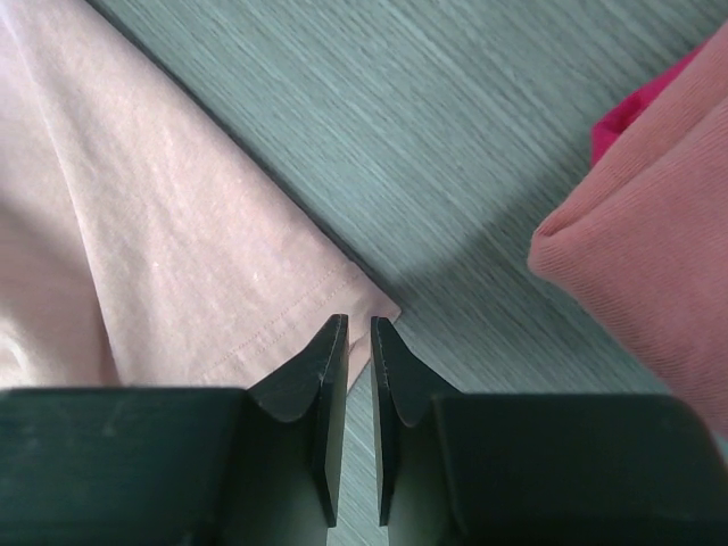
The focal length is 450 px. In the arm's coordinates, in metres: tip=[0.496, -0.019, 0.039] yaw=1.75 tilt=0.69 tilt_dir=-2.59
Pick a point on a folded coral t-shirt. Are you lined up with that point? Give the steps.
Folded coral t-shirt: at (637, 228)
Where the gripper would land if lowered vertically: (373, 309)
Gap right in the picture: about 0.067 m
Gap up in the picture: about 0.042 m
Picture right, in the arm's axes = (cos(yaw), sin(yaw)) = (cos(1.75), sin(1.75)) = (-0.178, 0.984)
Picture up, in the arm's axes = (-sin(yaw), cos(yaw)) = (-0.984, -0.178)
Move = gap right * picture right + gap up * picture up = 0.067 * (-0.178, 0.984) + 0.042 * (-0.984, -0.178) = (-0.053, 0.058) m
Goal = tip + move = (0.496, -0.019) + (-0.053, 0.058) = (0.443, 0.039) m
Distance to move = sqrt((-0.053)^2 + 0.058^2) = 0.079 m
Lined up (within 0.02 m)? 0.079 >= 0.02, so no
